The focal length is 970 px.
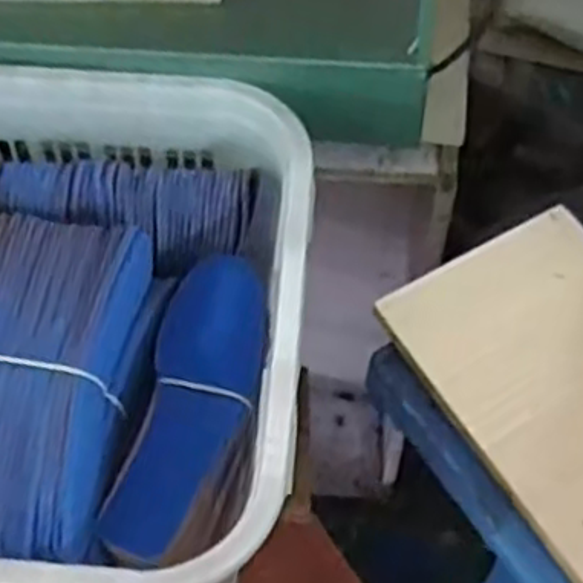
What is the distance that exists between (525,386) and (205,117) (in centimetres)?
31.6

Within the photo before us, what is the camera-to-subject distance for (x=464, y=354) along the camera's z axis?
0.714 metres

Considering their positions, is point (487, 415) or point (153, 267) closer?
point (487, 415)

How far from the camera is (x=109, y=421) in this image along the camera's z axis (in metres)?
0.701

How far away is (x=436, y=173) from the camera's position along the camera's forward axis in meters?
0.884

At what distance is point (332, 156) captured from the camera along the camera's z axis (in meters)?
0.855

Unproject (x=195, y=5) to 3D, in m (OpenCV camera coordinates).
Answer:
(-0.077, -0.229, 0.798)

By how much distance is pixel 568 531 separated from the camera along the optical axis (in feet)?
2.130

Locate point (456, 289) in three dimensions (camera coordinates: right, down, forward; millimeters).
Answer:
(128, -1, 747)

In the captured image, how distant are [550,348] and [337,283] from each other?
2.038ft

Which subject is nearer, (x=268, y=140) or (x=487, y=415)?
(x=487, y=415)

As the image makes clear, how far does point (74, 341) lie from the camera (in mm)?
672

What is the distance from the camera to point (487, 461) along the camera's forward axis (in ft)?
2.196

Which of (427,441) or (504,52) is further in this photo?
(504,52)

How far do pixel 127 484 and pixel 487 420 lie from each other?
0.860 ft

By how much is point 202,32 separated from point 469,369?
0.342m

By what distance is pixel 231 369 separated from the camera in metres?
0.765

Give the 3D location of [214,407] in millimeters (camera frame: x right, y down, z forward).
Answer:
(-57, 87, 723)

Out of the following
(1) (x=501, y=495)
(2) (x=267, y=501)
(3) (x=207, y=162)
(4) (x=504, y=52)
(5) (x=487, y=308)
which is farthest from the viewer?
(4) (x=504, y=52)

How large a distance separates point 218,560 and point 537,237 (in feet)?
1.216

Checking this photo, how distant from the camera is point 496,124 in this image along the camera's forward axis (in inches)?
63.46

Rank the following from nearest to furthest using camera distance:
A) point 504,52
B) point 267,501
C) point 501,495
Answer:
point 267,501 → point 501,495 → point 504,52

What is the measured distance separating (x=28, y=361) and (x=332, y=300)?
72.4 centimetres
